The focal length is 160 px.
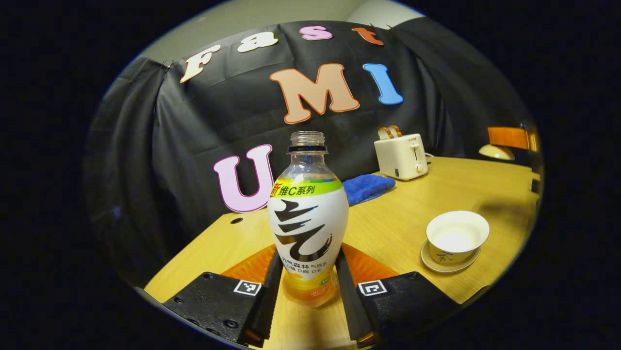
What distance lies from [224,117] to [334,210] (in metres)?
0.697

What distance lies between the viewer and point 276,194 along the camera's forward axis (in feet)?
0.304

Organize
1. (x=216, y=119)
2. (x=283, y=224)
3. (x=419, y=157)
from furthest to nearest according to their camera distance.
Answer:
(x=216, y=119) → (x=419, y=157) → (x=283, y=224)

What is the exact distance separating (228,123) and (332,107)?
0.462 m

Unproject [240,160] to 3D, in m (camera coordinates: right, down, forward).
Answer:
(-0.297, -0.087, 0.608)

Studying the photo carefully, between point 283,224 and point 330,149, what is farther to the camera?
point 330,149

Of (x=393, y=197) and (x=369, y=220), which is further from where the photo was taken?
(x=393, y=197)

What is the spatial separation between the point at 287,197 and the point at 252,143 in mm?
593

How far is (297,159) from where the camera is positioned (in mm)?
100

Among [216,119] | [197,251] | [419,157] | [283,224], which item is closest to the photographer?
[283,224]

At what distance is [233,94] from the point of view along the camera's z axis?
0.549 metres

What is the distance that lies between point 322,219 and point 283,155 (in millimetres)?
575

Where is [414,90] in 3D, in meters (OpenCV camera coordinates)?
(0.612, -0.583, 0.617)

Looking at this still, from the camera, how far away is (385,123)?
2.177ft

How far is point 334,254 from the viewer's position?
0.324 ft

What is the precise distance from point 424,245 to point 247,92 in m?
0.797

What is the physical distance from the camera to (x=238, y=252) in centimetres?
28.7

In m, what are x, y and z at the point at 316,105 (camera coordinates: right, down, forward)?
(0.027, -0.357, 0.608)

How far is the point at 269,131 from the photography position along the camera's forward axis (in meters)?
0.606

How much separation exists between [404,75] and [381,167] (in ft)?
2.281

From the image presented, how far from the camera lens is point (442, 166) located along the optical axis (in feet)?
1.606

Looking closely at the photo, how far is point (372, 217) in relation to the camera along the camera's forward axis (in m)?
0.310
